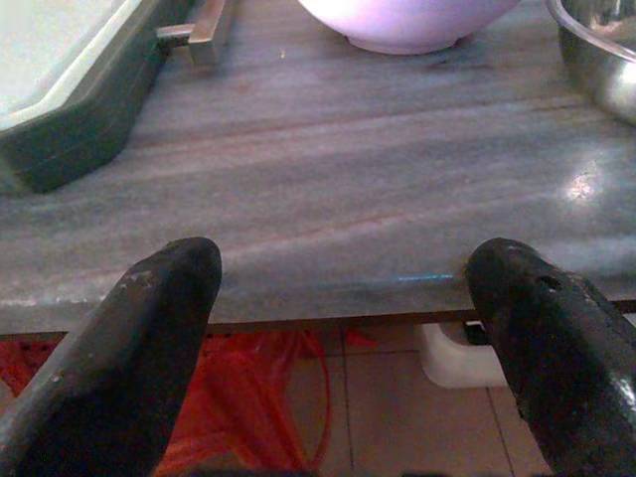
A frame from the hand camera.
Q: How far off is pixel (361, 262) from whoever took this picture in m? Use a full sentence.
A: In camera coordinates, pixel (361, 262) has a depth of 0.112 m.
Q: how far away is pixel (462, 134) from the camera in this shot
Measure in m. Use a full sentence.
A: The distance between the lens and pixel (462, 134) is 0.148 m.
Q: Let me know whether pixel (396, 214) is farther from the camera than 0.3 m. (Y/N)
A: N.
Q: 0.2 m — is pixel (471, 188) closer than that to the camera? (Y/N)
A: Y.
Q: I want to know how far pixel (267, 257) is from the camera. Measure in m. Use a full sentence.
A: The range from the camera to pixel (267, 257) is 0.114 m.
